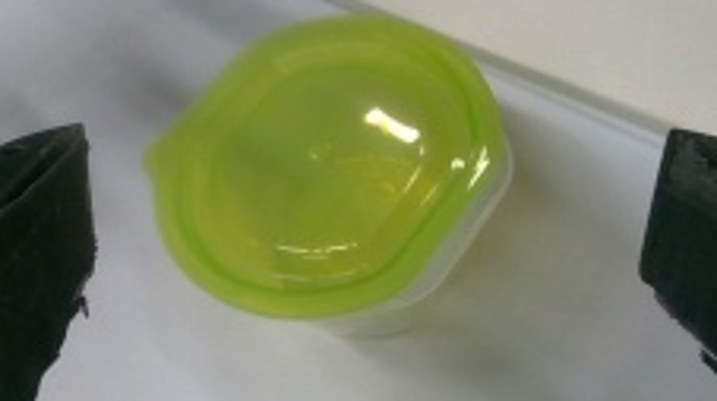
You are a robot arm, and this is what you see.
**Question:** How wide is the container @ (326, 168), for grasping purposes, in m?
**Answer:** About 0.100 m, judging by the image.

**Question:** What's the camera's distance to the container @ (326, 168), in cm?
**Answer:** 21.5 cm, roughly.

